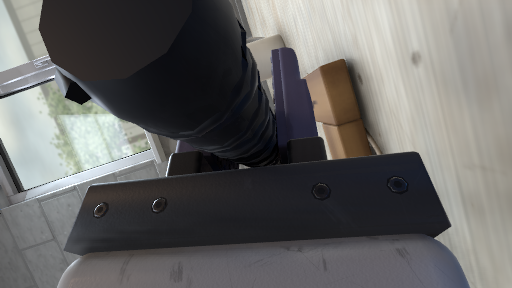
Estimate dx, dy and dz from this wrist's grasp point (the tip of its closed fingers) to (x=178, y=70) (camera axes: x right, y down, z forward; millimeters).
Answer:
(-7, 22, -102)

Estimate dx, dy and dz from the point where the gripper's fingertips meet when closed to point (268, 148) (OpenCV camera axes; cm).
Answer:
(0.5, 3.1, -4.7)

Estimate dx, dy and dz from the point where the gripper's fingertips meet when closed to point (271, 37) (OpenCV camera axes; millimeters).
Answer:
(31, -177, 364)

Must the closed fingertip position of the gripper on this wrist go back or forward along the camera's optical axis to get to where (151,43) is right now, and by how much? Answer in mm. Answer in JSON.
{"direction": "back", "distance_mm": 103}

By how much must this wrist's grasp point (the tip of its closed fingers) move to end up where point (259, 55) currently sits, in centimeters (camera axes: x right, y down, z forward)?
(0.8, -13.8, 35.3)

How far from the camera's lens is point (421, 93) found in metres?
0.14

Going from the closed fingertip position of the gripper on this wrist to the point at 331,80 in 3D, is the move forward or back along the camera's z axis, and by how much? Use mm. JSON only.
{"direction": "forward", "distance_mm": 91}

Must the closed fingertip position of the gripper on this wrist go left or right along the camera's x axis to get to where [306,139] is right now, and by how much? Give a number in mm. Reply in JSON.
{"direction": "right", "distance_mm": 17}

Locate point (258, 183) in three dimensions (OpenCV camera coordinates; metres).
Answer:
(0.001, 0.010, 0.067)

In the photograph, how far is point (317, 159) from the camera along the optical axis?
0.07 metres

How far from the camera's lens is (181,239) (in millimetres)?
62

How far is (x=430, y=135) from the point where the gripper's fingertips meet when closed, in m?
0.11

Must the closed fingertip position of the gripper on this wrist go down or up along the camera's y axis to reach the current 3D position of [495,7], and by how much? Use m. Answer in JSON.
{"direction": "up", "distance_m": 0.018}

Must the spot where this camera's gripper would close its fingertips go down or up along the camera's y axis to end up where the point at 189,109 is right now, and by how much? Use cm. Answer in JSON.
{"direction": "down", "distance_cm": 2.6}

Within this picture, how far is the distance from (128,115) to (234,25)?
1.7 cm

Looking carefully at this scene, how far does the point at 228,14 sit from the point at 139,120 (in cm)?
1.7

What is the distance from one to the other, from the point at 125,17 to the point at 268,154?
7.2 cm

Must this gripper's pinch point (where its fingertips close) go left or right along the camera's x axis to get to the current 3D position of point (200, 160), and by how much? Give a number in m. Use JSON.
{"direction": "left", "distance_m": 0.017}

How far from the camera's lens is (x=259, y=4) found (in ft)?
2.14

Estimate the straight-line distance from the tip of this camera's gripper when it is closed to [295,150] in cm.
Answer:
6.1
